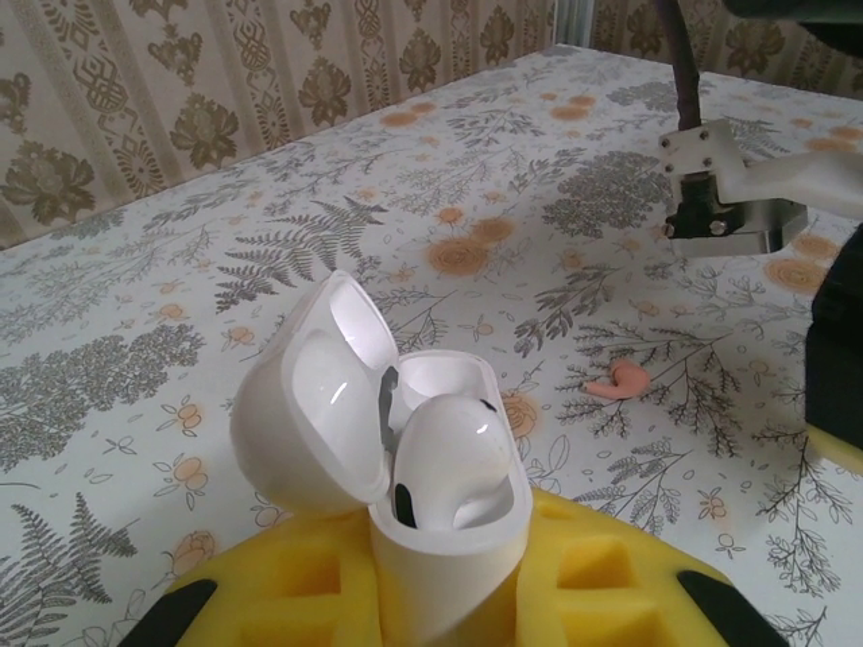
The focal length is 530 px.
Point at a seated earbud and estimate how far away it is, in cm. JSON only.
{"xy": [453, 454], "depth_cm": 6.5}
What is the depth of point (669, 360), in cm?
28.5
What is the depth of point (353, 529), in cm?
7.2
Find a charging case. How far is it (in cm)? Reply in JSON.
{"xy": [313, 438], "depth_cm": 5.8}
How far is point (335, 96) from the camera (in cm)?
59.1
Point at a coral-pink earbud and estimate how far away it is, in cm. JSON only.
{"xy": [630, 378], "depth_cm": 26.4}
